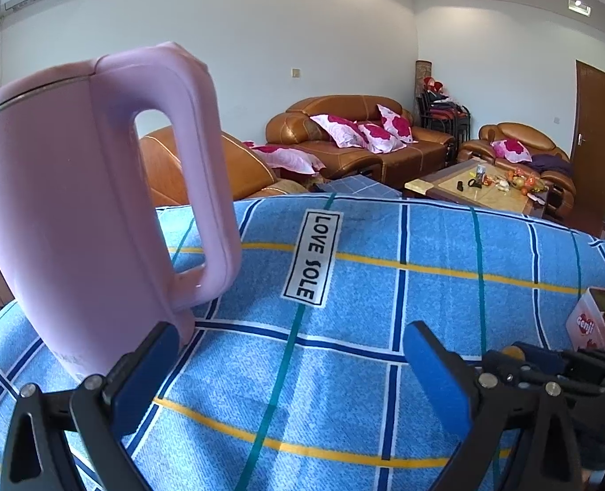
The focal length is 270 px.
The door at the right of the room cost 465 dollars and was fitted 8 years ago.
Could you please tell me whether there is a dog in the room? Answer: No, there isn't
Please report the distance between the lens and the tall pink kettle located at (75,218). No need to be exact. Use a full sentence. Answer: The distance from the camera to the tall pink kettle located at (75,218) comes out to 10 cm.
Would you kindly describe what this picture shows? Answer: A robot gripper is beside a pink, kettle-like container with a handle on a blue checked cloth, with brown sofas, patterned cushions and a low table in the background.
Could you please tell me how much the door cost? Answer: The door cost 465 dollars.
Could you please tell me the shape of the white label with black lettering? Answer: A rectangle
